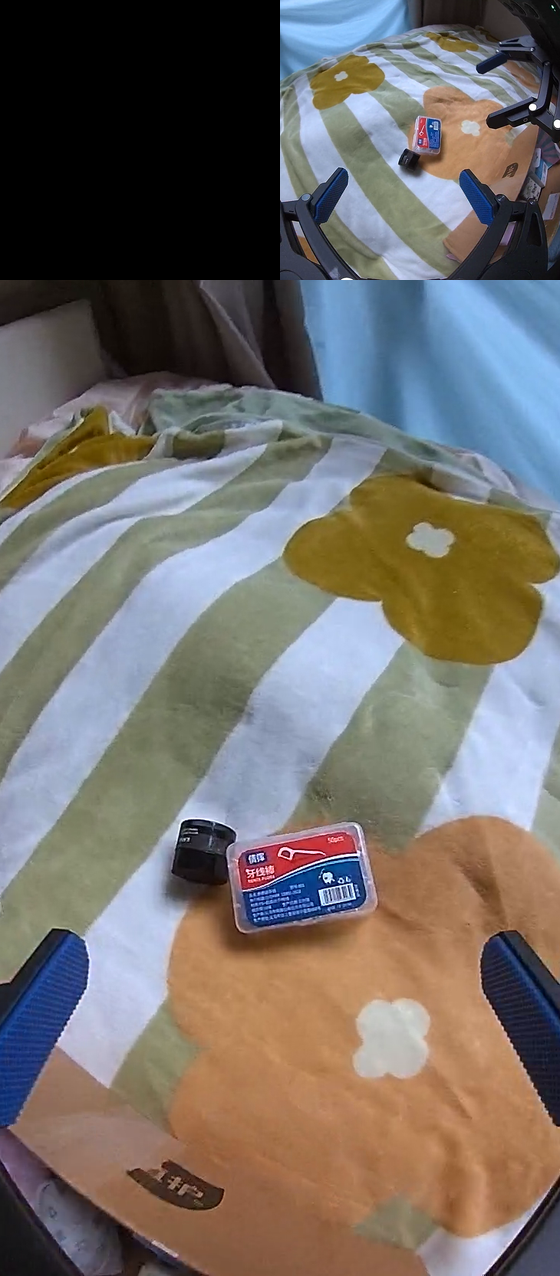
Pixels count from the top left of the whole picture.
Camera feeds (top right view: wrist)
Does the short black cylinder located at <409, 160> measure less than 2 cm from side to side? Return a boolean. false
